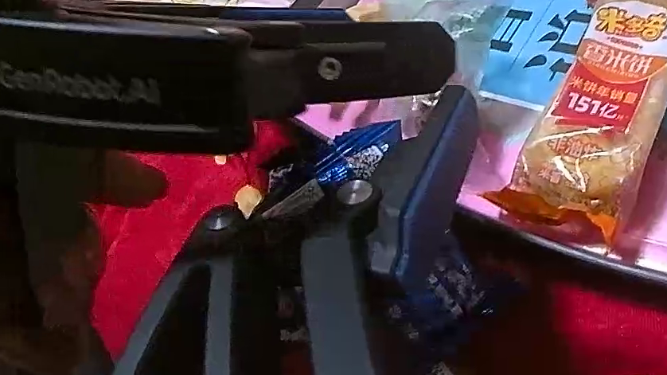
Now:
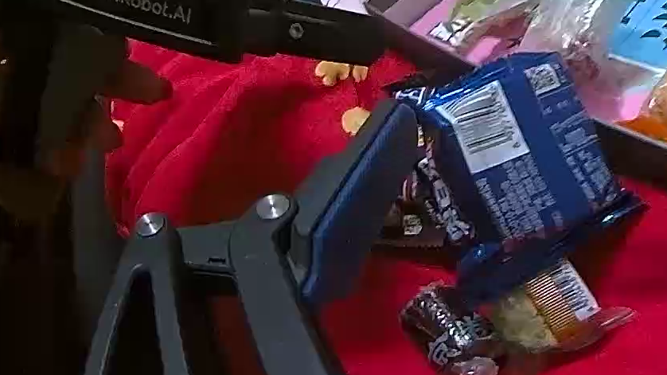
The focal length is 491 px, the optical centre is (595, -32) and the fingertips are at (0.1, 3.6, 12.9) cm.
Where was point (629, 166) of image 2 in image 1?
[505, 248]
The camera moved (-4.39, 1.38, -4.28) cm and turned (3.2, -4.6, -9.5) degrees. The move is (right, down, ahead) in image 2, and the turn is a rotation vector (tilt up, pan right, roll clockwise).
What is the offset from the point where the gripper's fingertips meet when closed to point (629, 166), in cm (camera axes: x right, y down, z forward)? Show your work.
Same point in image 1: (505, 248)
Lens distortion: too large to triangulate
Depth by eye ≈ 16.8 cm
Right of the camera ≈ 1.3 cm
Down from the camera ≈ 7.2 cm
From the fingertips = (right, down, depth) − fingertips = (1.3, 7.2, 16.8) − (0.1, 3.6, 12.9) = (1.2, 3.6, 3.9) cm
Would closing now pinch that exact spot? no
